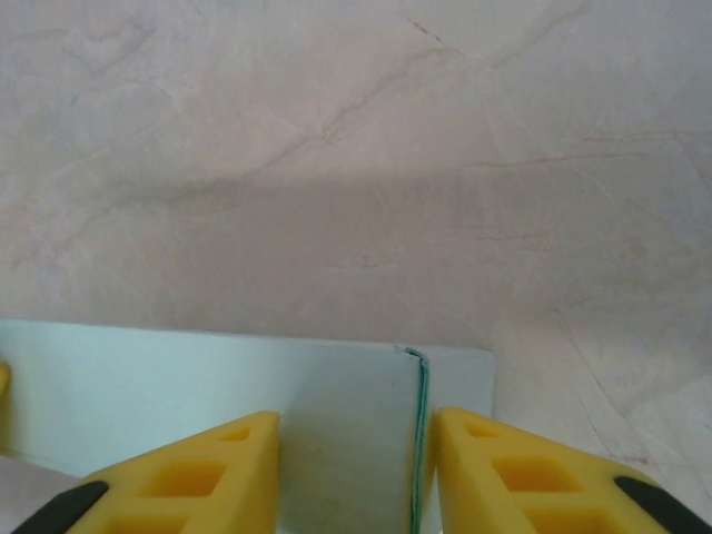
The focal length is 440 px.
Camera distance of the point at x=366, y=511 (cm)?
8.3 centimeters.
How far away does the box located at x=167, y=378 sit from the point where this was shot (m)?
0.110 meters.
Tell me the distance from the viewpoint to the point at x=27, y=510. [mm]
283 millimeters.
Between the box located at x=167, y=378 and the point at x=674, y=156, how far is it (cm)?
18.4 centimeters.
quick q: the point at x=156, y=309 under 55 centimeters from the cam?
Yes.
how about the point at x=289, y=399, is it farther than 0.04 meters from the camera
Yes.
